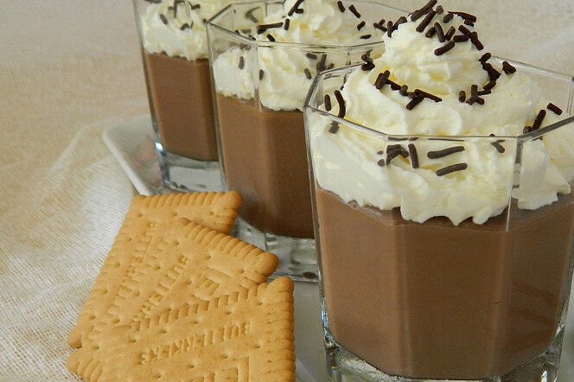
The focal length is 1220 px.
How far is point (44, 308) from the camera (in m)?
0.419
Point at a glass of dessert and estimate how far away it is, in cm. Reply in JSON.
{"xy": [446, 226], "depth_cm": 31.1}
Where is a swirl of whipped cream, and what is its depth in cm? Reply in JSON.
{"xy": [449, 115], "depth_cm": 31.7}
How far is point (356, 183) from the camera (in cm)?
31.5
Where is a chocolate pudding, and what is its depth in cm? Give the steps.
Location: (444, 287)
Edge pixels: (325, 284), (569, 287)
Size in pixels = √((569 - 325)² + (287 - 284)²) = 244 px
Real size ≈ 6.6 cm
Depth = focal length · real size / size in pixels = 1220 · 6.6 / 244 = 33.0 cm
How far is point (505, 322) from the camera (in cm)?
33.1
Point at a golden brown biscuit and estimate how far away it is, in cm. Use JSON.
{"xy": [195, 374], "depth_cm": 35.5}
